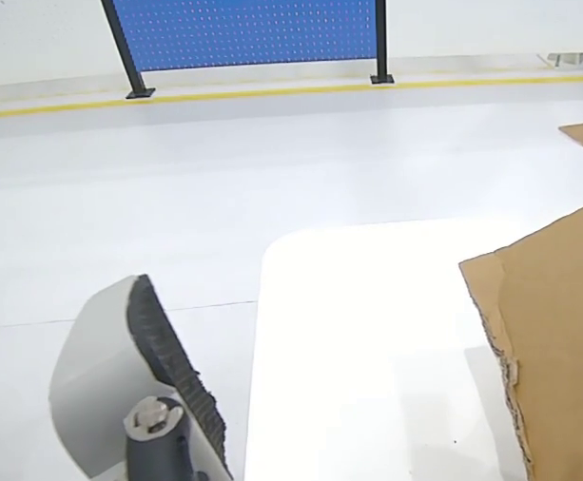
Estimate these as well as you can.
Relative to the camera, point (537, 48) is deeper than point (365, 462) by 240 cm.
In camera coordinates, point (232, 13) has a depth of 271 cm.
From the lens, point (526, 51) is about 271 cm away.
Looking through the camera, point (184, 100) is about 283 cm away.
